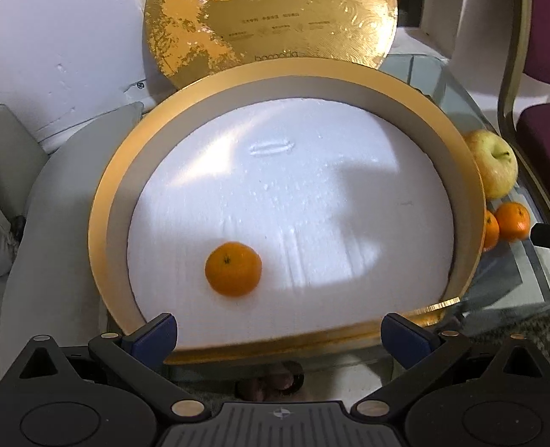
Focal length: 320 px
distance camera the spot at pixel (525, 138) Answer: 15.0 in
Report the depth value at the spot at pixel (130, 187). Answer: 13.0 in
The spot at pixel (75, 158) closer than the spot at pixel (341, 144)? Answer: no
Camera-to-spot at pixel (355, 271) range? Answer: 10.4 in
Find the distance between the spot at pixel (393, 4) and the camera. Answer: 13.6 in
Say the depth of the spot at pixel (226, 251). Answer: 10.0 in
